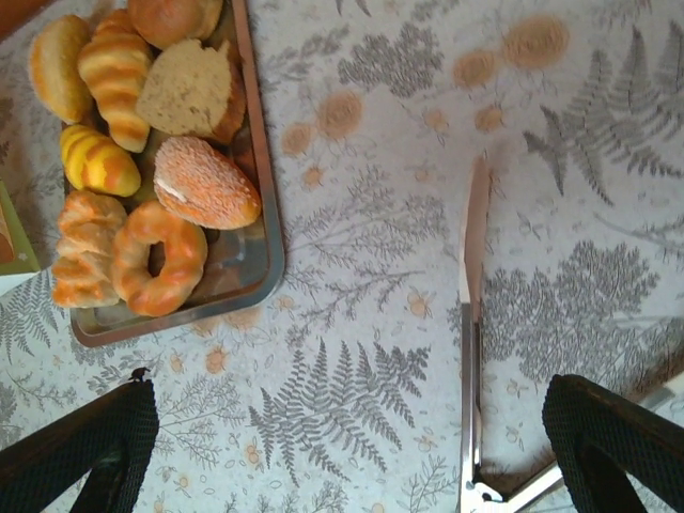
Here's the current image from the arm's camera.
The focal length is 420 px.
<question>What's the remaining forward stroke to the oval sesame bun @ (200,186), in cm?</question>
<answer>That'd be 23.8 centimeters.</answer>
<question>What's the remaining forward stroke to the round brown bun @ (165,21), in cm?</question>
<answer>That'd be 35.9 centimeters.</answer>
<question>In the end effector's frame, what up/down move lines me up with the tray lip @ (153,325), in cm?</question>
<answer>The gripper's vertical error to the tray lip @ (153,325), expressed in its own frame, is 14.9 centimeters down.</answer>
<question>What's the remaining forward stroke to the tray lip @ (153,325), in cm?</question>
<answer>That'd be 23.5 centimeters.</answer>
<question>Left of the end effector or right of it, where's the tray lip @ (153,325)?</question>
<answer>Left, I think.</answer>
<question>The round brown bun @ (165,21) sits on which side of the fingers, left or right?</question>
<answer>It's left for the round brown bun @ (165,21).</answer>
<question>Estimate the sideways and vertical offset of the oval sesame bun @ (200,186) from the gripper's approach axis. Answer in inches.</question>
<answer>It's 4.4 inches left and 0.8 inches down in the gripper's frame.</answer>
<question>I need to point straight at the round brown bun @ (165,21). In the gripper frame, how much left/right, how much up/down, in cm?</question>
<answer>The alignment correction needed for the round brown bun @ (165,21) in gripper coordinates is 16.5 centimeters left and 9.6 centimeters up.</answer>
